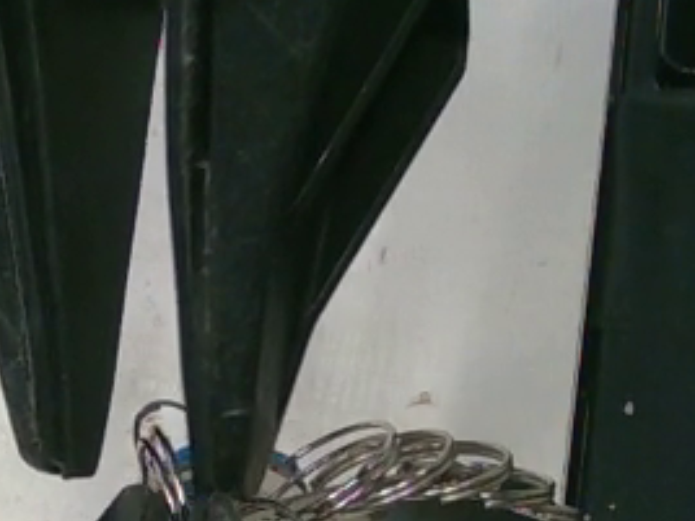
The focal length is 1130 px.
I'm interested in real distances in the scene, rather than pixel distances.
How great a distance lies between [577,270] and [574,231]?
14mm

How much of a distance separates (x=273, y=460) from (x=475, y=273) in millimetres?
170

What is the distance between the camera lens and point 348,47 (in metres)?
0.15

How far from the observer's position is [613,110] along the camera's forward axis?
360 mm

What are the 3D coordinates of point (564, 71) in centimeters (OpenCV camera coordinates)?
(6.6, -5.8, 36.9)

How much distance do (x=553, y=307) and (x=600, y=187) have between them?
49 millimetres

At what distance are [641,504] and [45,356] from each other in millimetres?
177

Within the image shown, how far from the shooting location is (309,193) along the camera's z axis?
14.2 centimetres

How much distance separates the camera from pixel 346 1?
0.12 metres

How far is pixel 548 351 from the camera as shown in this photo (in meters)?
0.30

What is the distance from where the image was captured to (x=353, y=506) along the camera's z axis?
153 mm

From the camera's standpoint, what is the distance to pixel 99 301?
0.513 feet

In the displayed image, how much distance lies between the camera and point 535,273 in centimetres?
31.9

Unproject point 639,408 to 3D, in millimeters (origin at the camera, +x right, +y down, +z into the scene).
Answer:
(73, 38, 291)

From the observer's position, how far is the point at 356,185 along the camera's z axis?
6.36 inches

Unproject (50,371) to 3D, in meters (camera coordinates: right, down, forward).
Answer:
(-0.039, 0.015, 0.143)

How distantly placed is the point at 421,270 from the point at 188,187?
196mm
